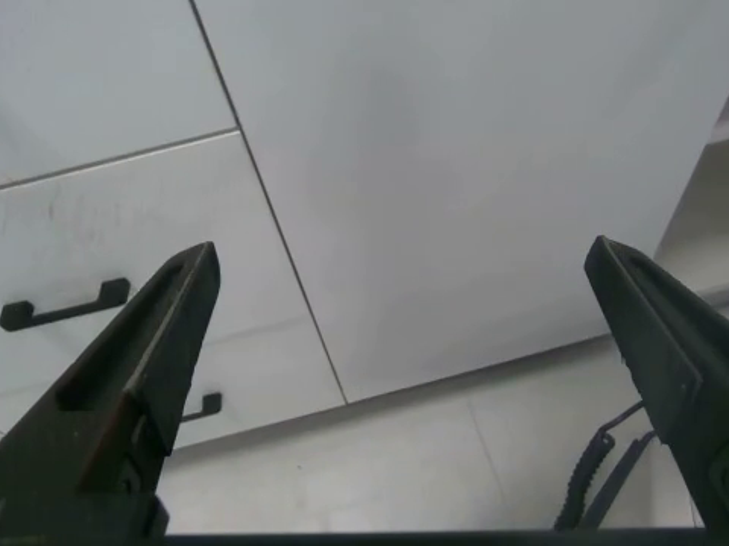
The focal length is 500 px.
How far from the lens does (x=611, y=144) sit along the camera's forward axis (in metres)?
0.414

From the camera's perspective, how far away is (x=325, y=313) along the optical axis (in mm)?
491

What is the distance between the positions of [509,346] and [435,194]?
310 millimetres

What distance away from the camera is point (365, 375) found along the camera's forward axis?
603 millimetres

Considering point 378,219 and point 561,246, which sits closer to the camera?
point 378,219

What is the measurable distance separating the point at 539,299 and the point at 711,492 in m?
0.512

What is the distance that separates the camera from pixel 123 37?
26.9cm

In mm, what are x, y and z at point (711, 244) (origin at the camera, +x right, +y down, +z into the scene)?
(512, -42, 719)

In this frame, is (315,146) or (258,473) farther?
(258,473)

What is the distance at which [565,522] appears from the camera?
0.615m

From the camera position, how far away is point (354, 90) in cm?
32.4

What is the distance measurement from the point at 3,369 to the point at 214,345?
0.615 ft

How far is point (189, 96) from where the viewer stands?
0.987ft

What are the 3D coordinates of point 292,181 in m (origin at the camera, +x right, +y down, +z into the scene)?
(-0.054, -0.067, 0.364)

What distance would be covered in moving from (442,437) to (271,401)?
0.868 feet

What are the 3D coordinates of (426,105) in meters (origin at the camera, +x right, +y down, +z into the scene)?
(0.042, -0.117, 0.344)

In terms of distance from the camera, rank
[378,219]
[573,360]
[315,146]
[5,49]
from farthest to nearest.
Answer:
[573,360] → [378,219] → [315,146] → [5,49]

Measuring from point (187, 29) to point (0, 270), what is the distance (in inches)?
9.32

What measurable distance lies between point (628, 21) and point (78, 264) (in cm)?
43.4

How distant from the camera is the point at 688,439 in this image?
0.086 m

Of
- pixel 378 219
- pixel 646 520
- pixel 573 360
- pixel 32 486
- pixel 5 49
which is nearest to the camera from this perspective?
pixel 32 486

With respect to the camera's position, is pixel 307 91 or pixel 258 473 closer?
pixel 307 91

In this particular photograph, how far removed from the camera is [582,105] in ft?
1.239
